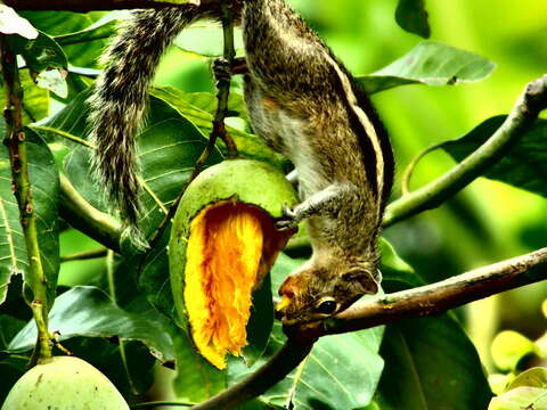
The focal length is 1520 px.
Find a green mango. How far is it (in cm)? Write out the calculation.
Location: (237, 257)
Edges: (203, 353), (246, 160)
Apparent size = √((246 - 203)² + (353 - 160)²) = 198 px
Actual size ≈ 8.8 cm
Depth = focal length × actual size / apparent size = 1520 × 8.8 / 198 = 67.6 cm
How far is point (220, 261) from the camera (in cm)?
67.5
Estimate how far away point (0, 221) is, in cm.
74.2
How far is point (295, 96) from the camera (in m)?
0.85
